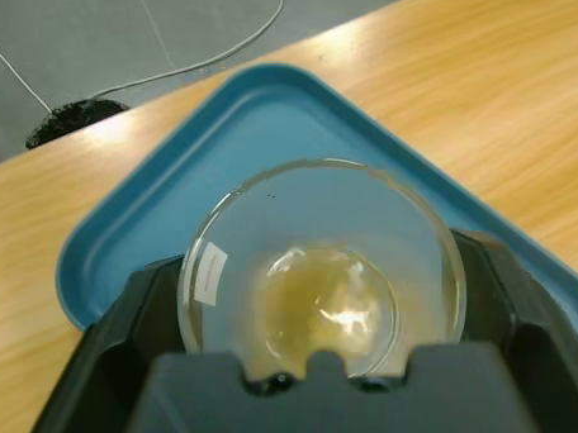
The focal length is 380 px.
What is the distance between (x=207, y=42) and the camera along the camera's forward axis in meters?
1.21

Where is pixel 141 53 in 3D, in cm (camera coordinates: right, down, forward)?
(-42.5, -46.4, 120.7)

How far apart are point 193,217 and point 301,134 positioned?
72 mm

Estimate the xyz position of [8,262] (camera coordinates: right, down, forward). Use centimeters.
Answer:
(-14.3, 2.4, 20.0)

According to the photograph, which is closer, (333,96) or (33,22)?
(333,96)

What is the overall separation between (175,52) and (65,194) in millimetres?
1110

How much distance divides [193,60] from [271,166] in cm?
109.8

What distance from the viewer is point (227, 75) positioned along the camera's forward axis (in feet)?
0.73

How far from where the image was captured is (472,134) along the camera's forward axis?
208mm

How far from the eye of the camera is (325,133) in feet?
0.69

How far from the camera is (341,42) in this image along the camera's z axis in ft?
0.77

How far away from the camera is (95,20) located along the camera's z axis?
1.26 m

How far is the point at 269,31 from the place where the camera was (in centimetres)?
120.6

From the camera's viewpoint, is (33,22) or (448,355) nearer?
(448,355)

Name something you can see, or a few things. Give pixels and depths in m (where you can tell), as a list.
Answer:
- blue tray [282, 123]: 0.214 m
- glass [321, 270]
- coffee [326, 308]

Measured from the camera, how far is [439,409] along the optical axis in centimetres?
4.5

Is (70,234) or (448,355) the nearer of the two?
(448,355)

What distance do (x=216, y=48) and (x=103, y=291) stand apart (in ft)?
3.74
